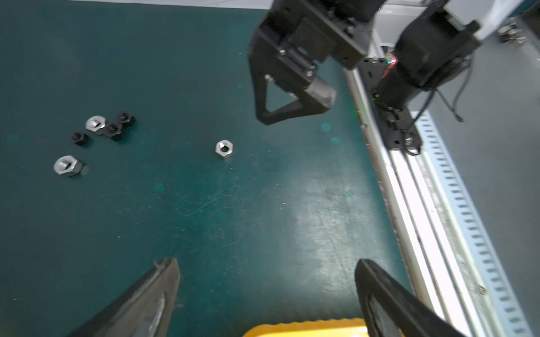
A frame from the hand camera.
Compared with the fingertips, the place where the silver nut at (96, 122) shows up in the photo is higher.
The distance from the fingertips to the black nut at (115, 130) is 305 mm.
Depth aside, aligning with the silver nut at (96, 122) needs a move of 248 mm to the left and 13 mm up.
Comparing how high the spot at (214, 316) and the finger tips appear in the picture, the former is lower.
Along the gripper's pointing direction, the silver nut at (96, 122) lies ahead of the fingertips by 208 mm.
